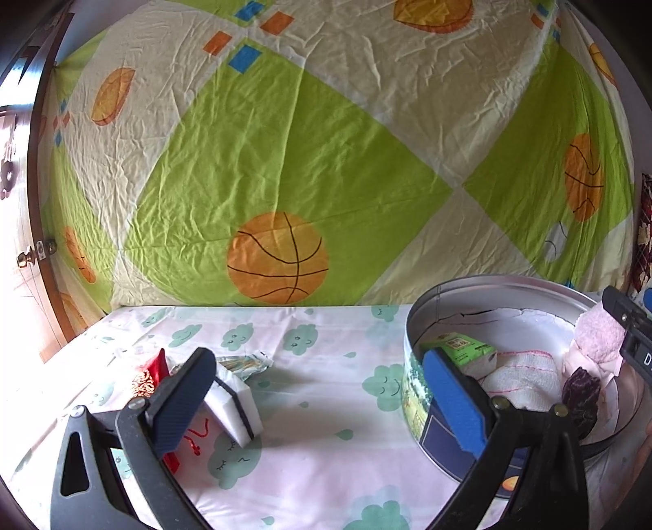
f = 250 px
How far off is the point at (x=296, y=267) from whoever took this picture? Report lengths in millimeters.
Around 345 mm
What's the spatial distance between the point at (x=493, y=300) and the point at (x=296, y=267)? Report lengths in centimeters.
Around 28.2 cm
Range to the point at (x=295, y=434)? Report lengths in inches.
Around 7.0 in
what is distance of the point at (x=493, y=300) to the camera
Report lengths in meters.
Around 0.280 m
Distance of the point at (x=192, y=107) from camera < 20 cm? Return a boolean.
False
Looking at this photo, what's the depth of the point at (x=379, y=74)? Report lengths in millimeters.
Around 219 mm
